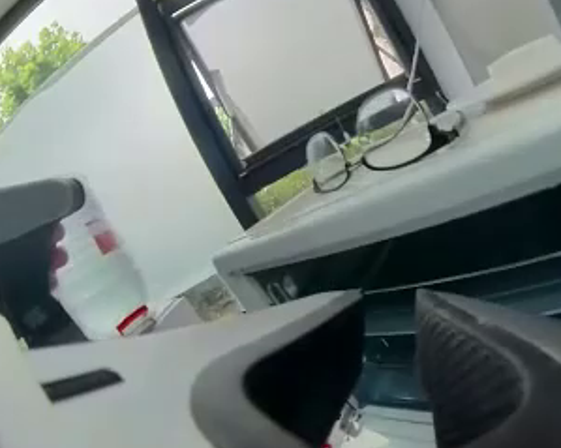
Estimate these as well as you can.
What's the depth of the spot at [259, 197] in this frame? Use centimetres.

123.8 centimetres

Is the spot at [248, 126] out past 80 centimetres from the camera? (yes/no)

yes

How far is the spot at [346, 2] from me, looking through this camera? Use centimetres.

104.5 centimetres

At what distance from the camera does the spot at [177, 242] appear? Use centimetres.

133.1 centimetres

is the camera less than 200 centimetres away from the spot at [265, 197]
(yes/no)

yes

